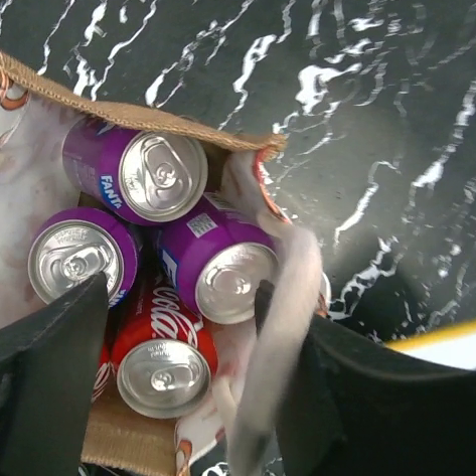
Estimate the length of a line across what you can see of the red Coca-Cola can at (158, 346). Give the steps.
Physical size ≈ 6.1 cm
Edges: (119, 332), (217, 368)
Apparent size = √((217 - 119)² + (368 - 332)²) = 104 px
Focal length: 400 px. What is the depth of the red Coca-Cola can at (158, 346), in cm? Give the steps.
Distance from the camera = focal length × physical size / apparent size = 400 × 6.1 / 104 = 23.5 cm
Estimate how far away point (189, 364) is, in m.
0.222
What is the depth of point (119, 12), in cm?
31.4
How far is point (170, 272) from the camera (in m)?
0.236
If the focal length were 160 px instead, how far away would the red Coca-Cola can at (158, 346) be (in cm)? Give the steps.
Distance from the camera = focal length × physical size / apparent size = 160 × 6.1 / 104 = 9.4 cm
